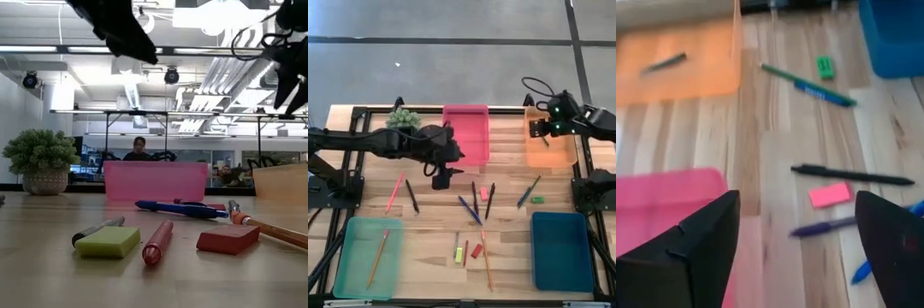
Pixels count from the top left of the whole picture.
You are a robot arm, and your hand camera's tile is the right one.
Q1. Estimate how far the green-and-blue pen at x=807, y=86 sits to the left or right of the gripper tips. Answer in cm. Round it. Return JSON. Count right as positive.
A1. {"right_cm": 3}

